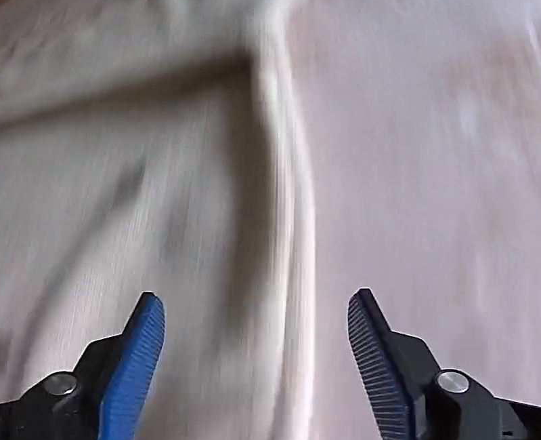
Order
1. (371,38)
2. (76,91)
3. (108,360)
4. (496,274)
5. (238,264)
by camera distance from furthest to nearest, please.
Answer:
(76,91)
(371,38)
(238,264)
(496,274)
(108,360)

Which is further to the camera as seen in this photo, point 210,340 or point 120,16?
point 120,16

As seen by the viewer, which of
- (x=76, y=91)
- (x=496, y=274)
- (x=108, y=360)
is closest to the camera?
(x=108, y=360)

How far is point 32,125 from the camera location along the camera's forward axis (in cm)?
27.6

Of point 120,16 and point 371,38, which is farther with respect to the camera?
point 120,16

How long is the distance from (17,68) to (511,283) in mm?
453

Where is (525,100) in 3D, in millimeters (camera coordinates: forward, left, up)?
(163, -118, 54)

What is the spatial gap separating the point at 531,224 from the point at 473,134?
0.05 meters

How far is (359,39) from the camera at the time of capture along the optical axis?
217mm

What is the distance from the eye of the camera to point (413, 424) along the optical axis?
0.07m

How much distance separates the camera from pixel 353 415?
12.9 cm

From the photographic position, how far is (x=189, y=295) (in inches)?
6.56

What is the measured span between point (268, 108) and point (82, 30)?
0.850ft

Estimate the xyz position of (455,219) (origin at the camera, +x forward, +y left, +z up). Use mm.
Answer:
(152, -72, 0)

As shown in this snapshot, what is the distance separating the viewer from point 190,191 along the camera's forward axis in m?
0.19

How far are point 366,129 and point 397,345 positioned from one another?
0.12m

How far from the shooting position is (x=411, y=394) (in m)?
0.07

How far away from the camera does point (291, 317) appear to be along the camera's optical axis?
153 millimetres

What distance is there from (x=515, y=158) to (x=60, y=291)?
0.21m

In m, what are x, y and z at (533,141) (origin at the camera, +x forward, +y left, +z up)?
(0.154, -0.114, 0.032)

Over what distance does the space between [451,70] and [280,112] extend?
90 mm

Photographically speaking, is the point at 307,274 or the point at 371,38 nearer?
the point at 307,274

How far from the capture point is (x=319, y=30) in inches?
9.08
